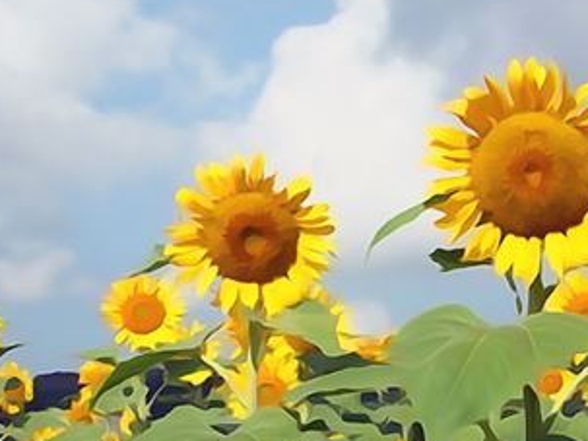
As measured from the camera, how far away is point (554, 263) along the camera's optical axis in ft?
7.90

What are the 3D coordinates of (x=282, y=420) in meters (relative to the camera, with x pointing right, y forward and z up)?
(-0.02, 2.42, -0.34)

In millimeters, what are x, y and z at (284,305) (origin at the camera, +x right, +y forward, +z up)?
(-21, 3003, -180)

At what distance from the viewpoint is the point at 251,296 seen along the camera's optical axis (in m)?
3.01

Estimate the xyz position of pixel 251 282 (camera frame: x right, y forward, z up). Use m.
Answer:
(-0.09, 3.02, -0.13)

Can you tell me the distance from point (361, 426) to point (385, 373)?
74.6 inches

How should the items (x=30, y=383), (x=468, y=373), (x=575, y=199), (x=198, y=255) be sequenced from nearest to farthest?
(x=468, y=373) → (x=575, y=199) → (x=198, y=255) → (x=30, y=383)

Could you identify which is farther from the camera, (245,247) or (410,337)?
(245,247)

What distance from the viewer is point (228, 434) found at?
8.20ft

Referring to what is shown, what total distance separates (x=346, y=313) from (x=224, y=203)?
2.35 metres

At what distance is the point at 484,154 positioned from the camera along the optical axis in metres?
2.43

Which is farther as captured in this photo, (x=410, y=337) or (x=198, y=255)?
(x=198, y=255)

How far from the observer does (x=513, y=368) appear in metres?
1.98

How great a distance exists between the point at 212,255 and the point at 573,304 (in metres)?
1.69

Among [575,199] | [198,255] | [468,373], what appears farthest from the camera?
[198,255]

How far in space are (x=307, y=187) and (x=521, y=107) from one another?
2.38 feet

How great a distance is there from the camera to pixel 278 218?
3.07 meters

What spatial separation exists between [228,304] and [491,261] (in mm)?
730

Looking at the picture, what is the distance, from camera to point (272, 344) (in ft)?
14.2

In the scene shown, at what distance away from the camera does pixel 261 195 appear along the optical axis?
3100mm

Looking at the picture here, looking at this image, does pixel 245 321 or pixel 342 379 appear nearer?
pixel 342 379

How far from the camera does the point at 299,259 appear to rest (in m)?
3.05

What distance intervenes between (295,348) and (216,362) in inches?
32.8
